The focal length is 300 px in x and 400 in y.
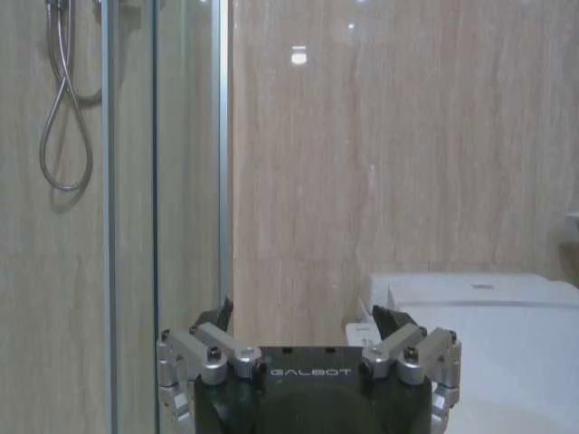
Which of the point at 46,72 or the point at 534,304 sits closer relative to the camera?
the point at 534,304

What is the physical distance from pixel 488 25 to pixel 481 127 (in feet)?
0.689

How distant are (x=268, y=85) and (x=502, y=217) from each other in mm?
732

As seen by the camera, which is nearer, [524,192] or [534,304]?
[534,304]

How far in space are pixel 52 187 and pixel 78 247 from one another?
0.152 meters

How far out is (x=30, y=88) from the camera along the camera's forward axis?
0.869 m

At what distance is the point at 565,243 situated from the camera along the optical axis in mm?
825

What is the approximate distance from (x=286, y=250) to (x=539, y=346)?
0.569 metres

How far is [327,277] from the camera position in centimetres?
84.8

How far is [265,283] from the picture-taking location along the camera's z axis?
842 mm

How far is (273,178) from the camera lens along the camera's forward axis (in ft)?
2.803

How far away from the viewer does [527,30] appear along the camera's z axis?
797 millimetres

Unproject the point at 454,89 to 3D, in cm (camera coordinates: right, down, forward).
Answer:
(46.6, -28.2, 82.0)

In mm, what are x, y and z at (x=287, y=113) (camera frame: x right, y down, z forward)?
(-6, -237, 850)

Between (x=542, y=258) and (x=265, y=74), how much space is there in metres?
0.885

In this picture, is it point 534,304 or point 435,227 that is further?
point 435,227

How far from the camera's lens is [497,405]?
1.299 feet

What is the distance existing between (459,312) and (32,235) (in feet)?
3.699

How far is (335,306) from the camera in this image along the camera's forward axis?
0.846 metres

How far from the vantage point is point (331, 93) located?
0.844m

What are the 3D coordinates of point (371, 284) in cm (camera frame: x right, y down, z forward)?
(20.0, 11.2, 71.7)
